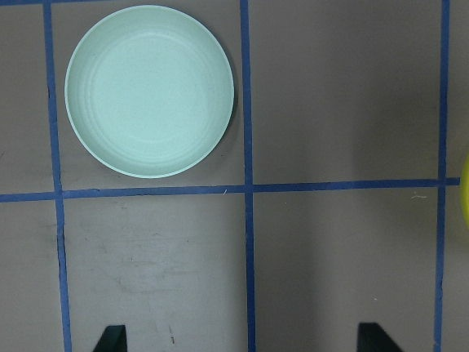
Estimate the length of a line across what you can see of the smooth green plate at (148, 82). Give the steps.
Real size ≈ 19.9 cm
Opposite edges: (65, 91), (233, 91)
Apparent size = 233 − 65 = 168 px
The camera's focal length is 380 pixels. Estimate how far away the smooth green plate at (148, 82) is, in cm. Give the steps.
Distance from the camera = focal length × real size / apparent size = 380 × 19.9 / 168 = 45.0 cm
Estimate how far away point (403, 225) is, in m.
0.479
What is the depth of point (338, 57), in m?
0.463
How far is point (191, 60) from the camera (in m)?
0.461
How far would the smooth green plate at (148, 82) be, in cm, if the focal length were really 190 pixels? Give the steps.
Distance from the camera = focal length × real size / apparent size = 190 × 19.9 / 168 = 22.5 cm
